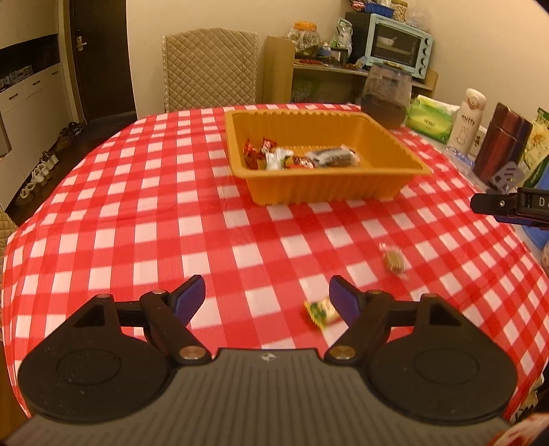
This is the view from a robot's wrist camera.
Going by depth from the camera, is the green tissue pack at pixel [432, 118] the nearer one relative to the orange ribbed plastic tray at pixel [326, 187]? -> nope
Going by depth from the camera, is the red-and-white checked tablecloth at pixel [137, 219] the nearer one relative to the small green-and-yellow wrapped snack at pixel [318, 311]? -> nope
Going by depth from the camera, is the spot at [321, 87] the nearer one relative to the spot at [166, 121]? -> nope
